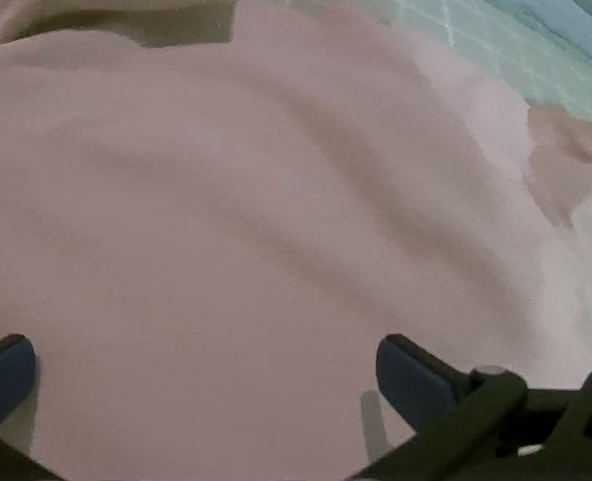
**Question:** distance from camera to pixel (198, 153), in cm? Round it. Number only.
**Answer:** 20

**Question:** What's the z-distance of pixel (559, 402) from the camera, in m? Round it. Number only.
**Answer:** 0.08

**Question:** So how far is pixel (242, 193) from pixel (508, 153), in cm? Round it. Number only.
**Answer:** 18

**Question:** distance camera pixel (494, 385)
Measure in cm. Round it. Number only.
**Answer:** 9

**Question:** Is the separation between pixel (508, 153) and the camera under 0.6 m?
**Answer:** Yes.

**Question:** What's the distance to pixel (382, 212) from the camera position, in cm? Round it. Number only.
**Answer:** 22

